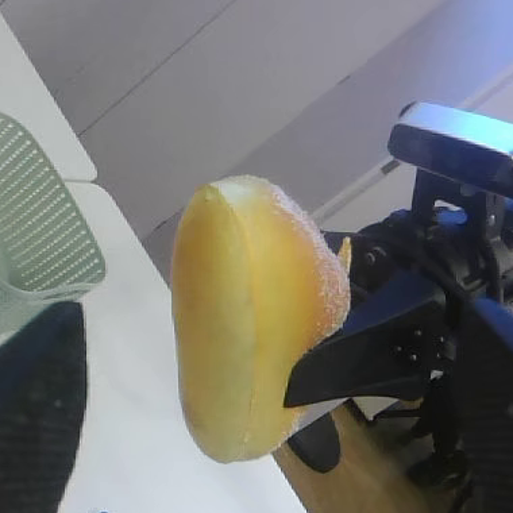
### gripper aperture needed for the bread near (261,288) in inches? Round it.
3

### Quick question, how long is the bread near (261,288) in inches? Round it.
4

